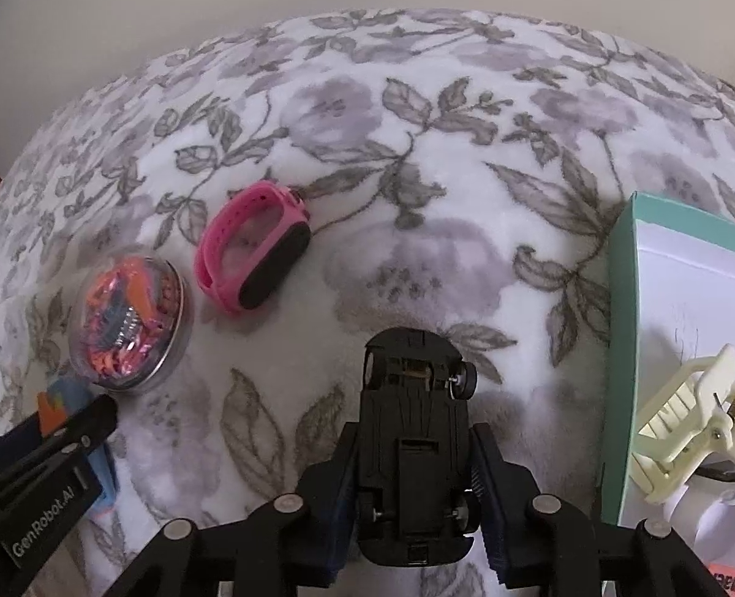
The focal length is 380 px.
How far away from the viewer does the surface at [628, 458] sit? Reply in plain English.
The depth is 7.9 cm.
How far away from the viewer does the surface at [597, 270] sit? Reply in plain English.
The depth is 13.8 cm.
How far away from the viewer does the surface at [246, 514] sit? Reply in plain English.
The depth is 12.3 cm.
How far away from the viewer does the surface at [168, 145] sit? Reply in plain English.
The depth is 24.7 cm.
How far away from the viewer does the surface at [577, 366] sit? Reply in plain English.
The depth is 12.3 cm.
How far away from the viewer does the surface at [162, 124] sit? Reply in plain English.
The depth is 26.8 cm.
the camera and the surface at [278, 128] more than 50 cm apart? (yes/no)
no
